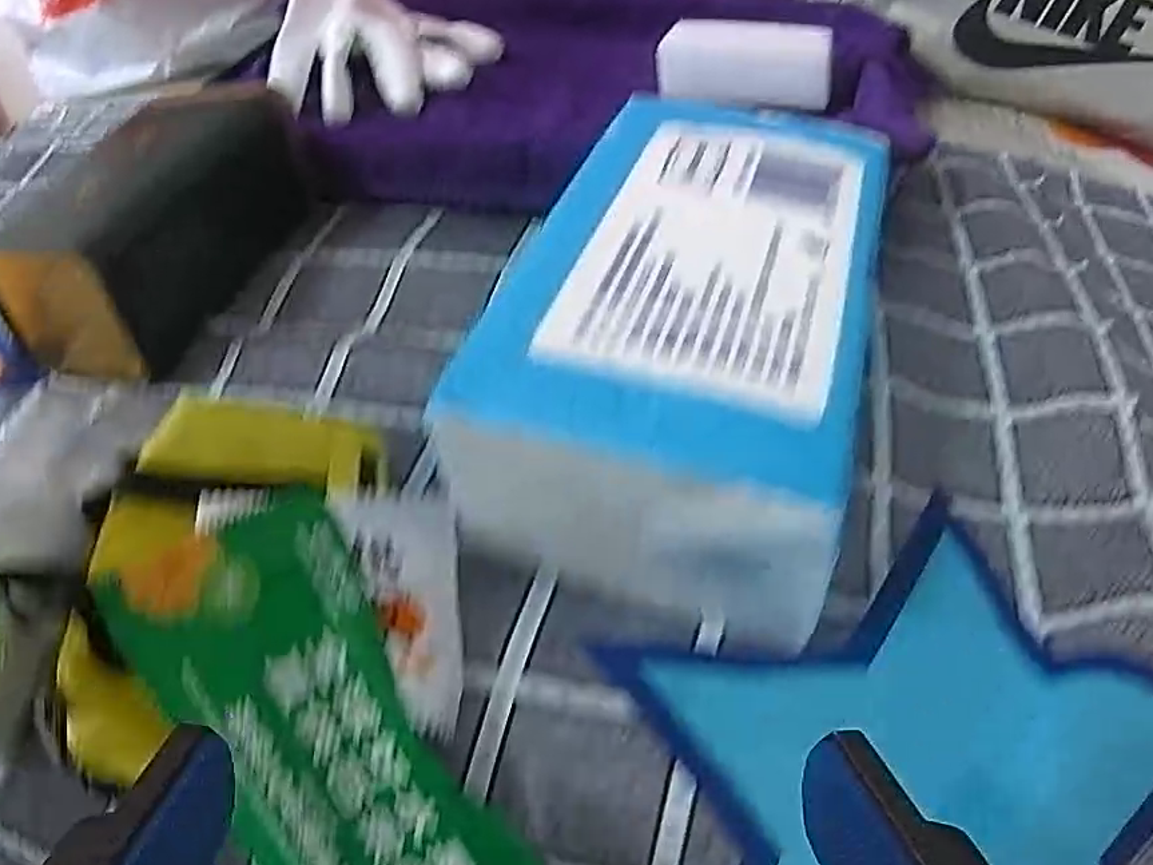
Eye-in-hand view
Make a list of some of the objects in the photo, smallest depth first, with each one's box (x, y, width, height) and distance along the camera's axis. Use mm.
blue and white box: [428, 96, 463, 554], 163 mm
small white box: [657, 19, 177, 93], 332 mm

